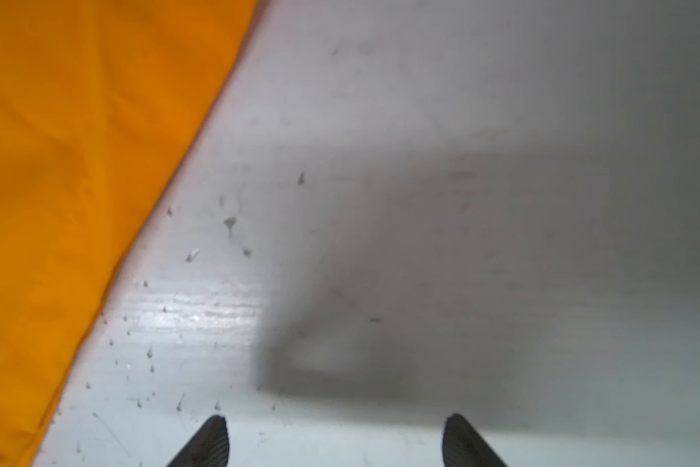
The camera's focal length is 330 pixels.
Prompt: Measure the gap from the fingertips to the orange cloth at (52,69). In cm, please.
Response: 11.7 centimetres

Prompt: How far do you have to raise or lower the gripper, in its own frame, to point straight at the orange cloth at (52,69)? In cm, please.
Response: 8.7 centimetres up

